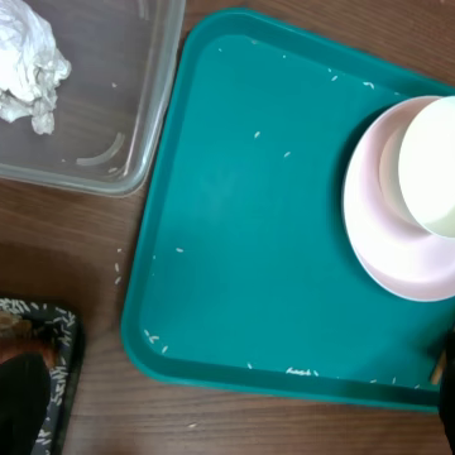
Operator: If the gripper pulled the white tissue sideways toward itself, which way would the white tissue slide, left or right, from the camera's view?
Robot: Right.
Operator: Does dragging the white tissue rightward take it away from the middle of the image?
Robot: No.
